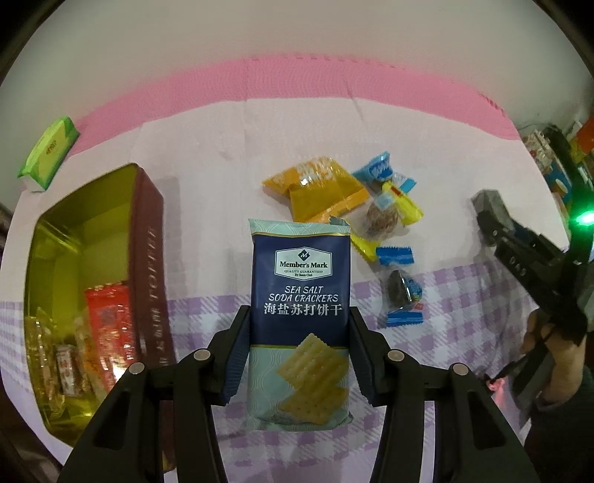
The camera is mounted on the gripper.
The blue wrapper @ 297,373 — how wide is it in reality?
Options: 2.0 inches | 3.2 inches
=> 2.0 inches
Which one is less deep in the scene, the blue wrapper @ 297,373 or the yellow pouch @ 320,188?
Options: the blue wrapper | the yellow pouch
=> the blue wrapper
